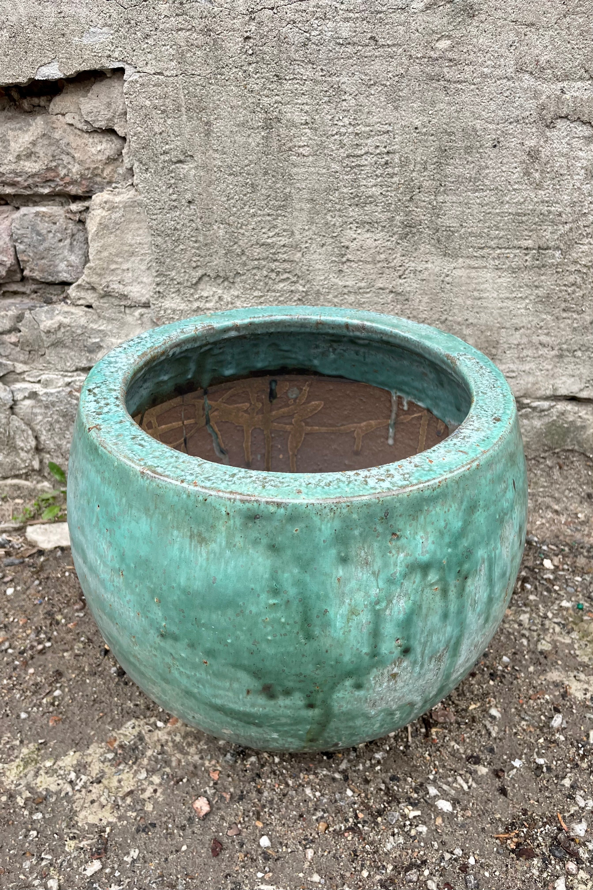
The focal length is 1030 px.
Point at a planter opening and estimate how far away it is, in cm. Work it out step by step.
Location: (298, 402)
Edges: (127, 397), (469, 405)
Size in the image = sqrt((469 - 127)^2 + (405 - 397)^2) = 342 px
Actual size: about 39.5 cm
Distance from the camera = focal length * actual size / size in the image = 1030 * 39.5 / 342 = 119.0 cm
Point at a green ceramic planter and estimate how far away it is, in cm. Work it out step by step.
Location: (299, 545)
Edges: (71, 535), (523, 535)
Size in the image = 523 - 71 = 452 px
Actual size: about 40.5 cm
Distance from the camera = focal length * actual size / size in the image = 1030 * 40.5 / 452 = 92.3 cm
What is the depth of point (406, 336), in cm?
110.0
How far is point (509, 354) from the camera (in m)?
1.365
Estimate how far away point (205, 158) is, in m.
1.258
